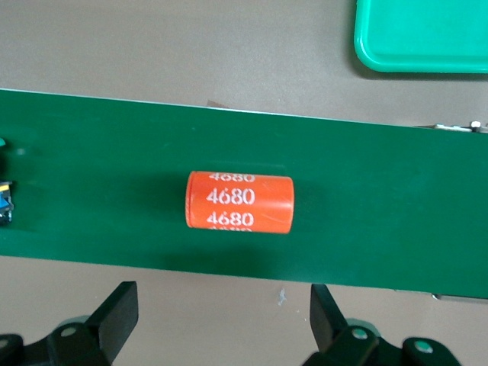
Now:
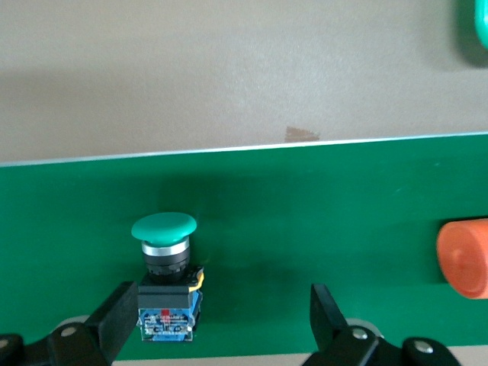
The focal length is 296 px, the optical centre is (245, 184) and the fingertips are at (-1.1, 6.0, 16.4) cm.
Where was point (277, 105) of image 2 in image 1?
[201, 81]
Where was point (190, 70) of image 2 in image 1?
[135, 41]
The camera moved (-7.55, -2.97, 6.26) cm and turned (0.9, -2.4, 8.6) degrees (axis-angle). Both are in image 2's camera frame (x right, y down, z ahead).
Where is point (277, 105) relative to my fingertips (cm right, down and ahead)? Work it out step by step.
Same point in image 1: (201, 81)
Lens distortion: small
Corrected for the turn = (201, 81) rotated by (-0.9, 2.4, -8.6) degrees = (199, 94)
Disparity in x = 199 - 277 = -78 px
Pixels from centre = 199 - 245 = -46 px
Depth = (focal length × move right - pixels from centre × move ahead) / disparity = (296 × (-7.55) - (-46) × 6.26) / (-78) = (-2234.8 - (-287.96)) / (-78) = -1946.84 / (-78) = 25.0 cm
Right of the camera = (x - centre x) × depth / focal length = (277 - 245) × 25.0 / 296 = 2.7 cm
Down from the camera = (y - centre y) × depth / focal length = (105 - 184) × 25.0 / 296 = -6.7 cm
From the fingertips = (right, down, depth) - fingertips = (2.7, -6.7, 25.0) - (-1.1, 6.0, 16.4) = (3.8, -12.7, 8.6) cm
If I closed now, would that point be between the fingertips? no
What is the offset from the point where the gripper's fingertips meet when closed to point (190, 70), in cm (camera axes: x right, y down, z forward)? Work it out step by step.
Same point in image 1: (135, 41)
Lens distortion: small
Corrected for the turn = (135, 41) rotated by (-0.9, 2.4, -8.6) degrees = (130, 66)
Disparity in x = 130 - 190 = -60 px
Pixels from centre = 130 - 245 = -115 px
Depth = (focal length × move right - pixels from centre × move ahead) / disparity = (296 × (-7.55) - (-115) × 6.26) / (-60) = (-2234.8 - (-719.9)) / (-60) = -1514.9 / (-60) = 25.2 cm
Right of the camera = (x - centre x) × depth / focal length = (190 - 245) × 25.2 / 296 = -4.7 cm
Down from the camera = (y - centre y) × depth / focal length = (70 - 184) × 25.2 / 296 = -9.7 cm
From the fingertips = (right, down, depth) - fingertips = (-4.7, -9.7, 25.2) - (-1.1, 6.0, 16.4) = (-3.6, -15.7, 8.8) cm
If I closed now, would that point be between the fingertips? no
